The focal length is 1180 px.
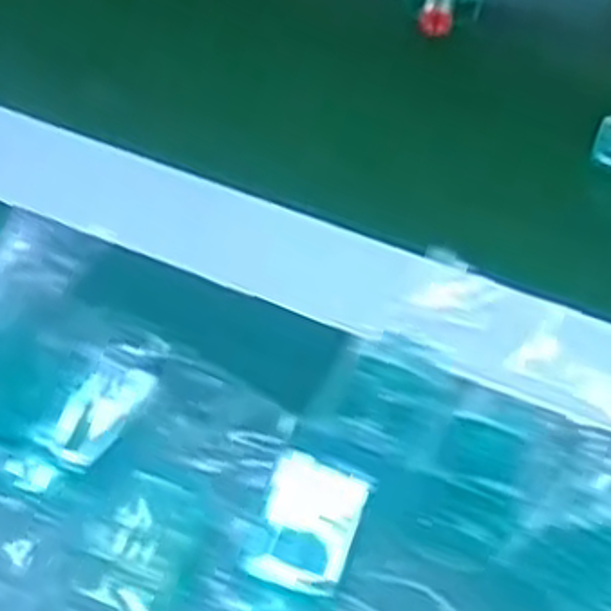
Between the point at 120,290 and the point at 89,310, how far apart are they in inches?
0.54

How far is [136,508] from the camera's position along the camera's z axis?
39.4 cm

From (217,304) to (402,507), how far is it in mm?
104

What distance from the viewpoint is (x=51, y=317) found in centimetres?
43.7

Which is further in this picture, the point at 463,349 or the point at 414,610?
the point at 463,349

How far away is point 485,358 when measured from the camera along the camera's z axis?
0.429 meters

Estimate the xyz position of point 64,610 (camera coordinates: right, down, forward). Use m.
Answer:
(-0.076, 0.096, 0.370)

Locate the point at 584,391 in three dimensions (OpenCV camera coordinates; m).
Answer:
(0.100, 0.031, 0.427)

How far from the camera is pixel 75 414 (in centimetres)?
41.5

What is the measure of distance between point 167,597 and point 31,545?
0.047 metres

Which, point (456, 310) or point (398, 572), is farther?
point (456, 310)

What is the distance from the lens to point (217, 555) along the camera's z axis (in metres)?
0.389

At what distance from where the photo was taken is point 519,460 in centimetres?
40.9

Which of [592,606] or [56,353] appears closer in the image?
[592,606]

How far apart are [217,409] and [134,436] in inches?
1.19

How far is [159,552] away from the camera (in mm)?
387

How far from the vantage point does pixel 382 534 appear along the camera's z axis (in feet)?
1.288

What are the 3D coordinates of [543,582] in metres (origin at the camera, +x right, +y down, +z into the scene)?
(0.077, 0.090, 0.389)

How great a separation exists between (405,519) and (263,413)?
0.201 ft

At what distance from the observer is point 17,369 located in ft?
1.390
